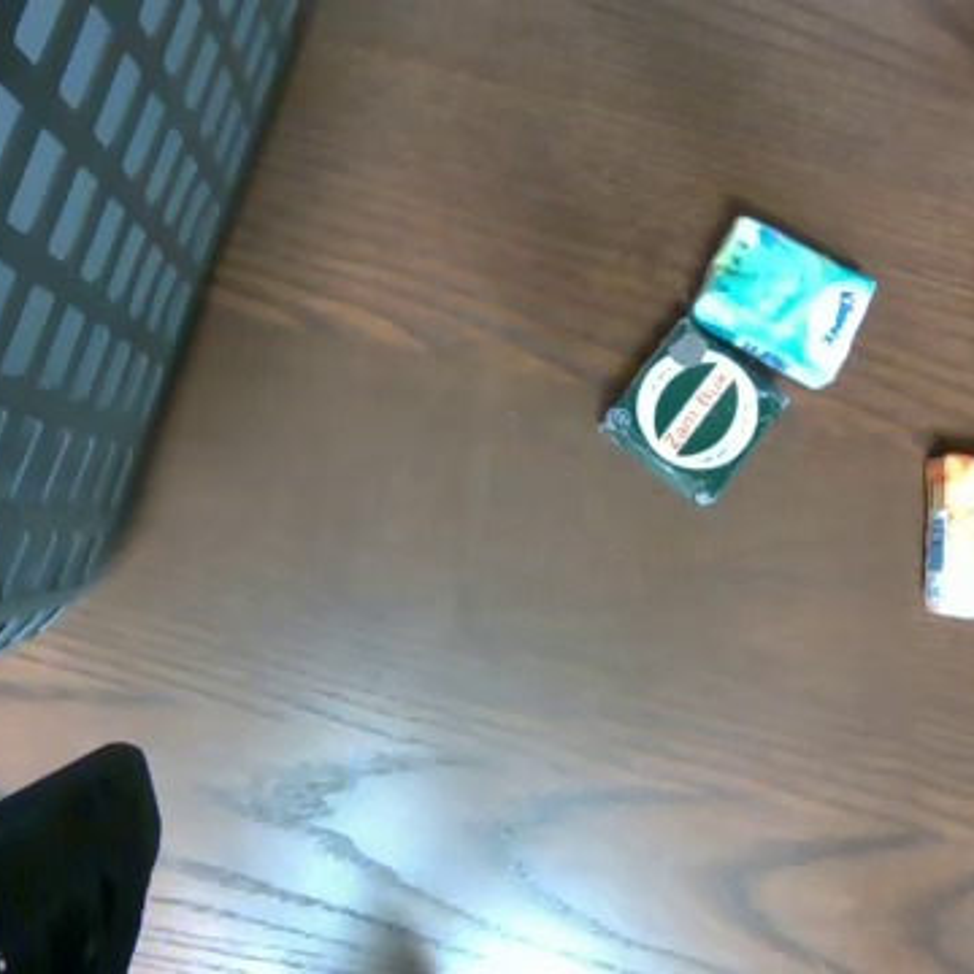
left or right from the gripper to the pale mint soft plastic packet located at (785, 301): right
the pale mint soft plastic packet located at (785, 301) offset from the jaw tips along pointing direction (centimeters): 32.7
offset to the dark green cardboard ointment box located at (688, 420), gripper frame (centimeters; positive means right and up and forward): (5.3, -7.7, 30.2)
